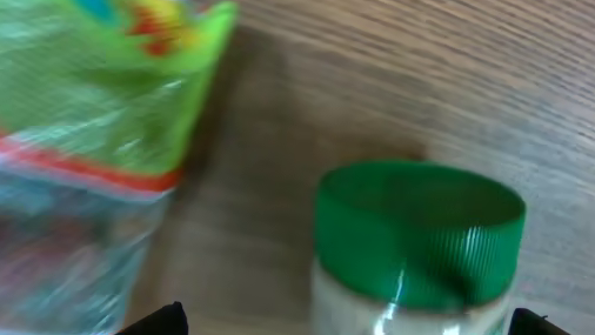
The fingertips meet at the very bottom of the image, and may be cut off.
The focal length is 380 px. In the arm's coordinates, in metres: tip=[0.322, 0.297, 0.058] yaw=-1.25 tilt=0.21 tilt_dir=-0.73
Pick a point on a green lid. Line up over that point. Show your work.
Green lid: at (409, 228)
Where the gripper would land: (338, 298)
Offset right in the image ~ 0.018 m
Offset up in the image ~ 0.022 m
Image right, in the arm's axes = (cos(yaw), sin(yaw)) = (cos(-1.25), sin(-1.25)) = (0.315, -0.949)
Image up, in the arm's axes = (-sin(yaw), cos(yaw)) = (0.949, 0.315)
Move = offset right * image right + offset up * image up = 0.018 * (0.315, -0.949) + 0.022 * (0.949, 0.315) = (0.027, -0.010) m
New position = tip + move = (0.322, 0.297) + (0.027, -0.010) = (0.349, 0.287) m
Length of the move = sqrt(0.027**2 + (-0.010)**2) = 0.029 m
Lined up before moving (within 0.02 m)? 0.029 >= 0.02, so no
